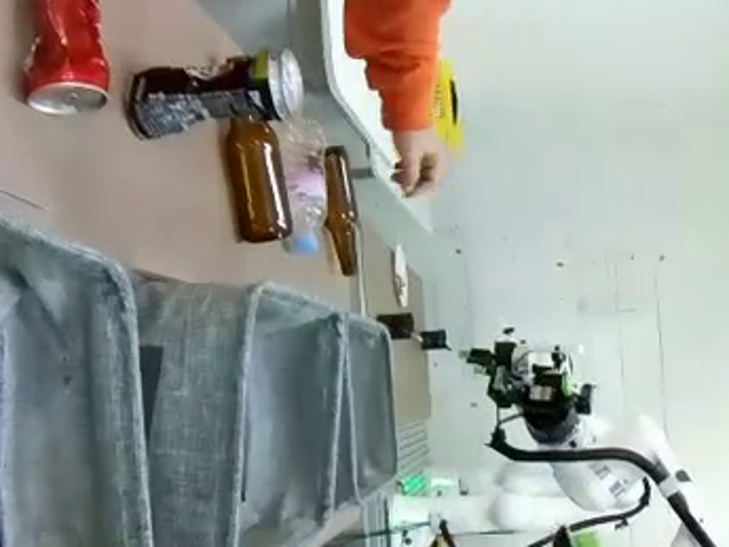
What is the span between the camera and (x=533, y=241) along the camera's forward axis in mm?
3374

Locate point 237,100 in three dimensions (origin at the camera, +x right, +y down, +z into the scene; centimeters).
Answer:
(-9.4, -13.2, 56.5)

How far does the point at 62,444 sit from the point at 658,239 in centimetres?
321.0

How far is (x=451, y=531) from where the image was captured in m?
2.062

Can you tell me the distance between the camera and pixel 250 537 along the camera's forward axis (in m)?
0.644

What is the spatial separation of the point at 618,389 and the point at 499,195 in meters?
1.007

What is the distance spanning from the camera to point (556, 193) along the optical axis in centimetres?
335.2

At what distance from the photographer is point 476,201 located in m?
3.436

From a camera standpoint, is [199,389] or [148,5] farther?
[148,5]

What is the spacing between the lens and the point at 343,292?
119.6 cm

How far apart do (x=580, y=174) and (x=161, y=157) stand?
295.0 centimetres

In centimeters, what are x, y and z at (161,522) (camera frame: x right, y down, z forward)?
(-12.8, 15.6, 45.4)

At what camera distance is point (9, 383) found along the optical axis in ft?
1.271

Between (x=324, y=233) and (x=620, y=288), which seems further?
(x=620, y=288)

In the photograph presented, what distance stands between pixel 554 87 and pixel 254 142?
247.0cm

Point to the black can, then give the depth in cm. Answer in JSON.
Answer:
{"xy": [206, 93], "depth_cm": 56.4}

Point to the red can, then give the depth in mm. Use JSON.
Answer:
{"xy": [62, 17], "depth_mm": 436}

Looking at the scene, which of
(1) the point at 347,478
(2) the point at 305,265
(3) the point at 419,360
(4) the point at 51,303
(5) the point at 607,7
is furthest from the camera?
(3) the point at 419,360

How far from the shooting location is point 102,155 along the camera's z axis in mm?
530
